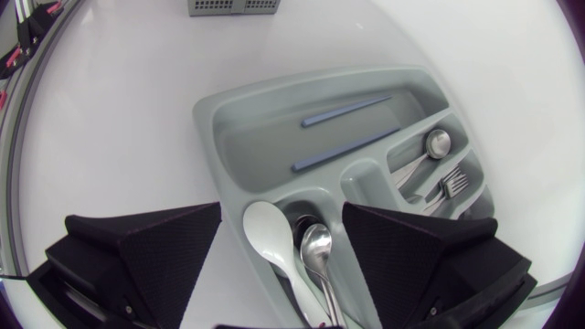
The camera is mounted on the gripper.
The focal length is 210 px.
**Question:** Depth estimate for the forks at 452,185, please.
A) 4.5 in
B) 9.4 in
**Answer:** B

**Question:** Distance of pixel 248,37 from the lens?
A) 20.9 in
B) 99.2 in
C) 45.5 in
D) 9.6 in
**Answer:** D

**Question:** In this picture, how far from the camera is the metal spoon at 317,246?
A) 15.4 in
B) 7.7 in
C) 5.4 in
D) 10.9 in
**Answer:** C

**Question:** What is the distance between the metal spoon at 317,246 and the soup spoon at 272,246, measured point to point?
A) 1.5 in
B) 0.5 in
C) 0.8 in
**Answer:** A

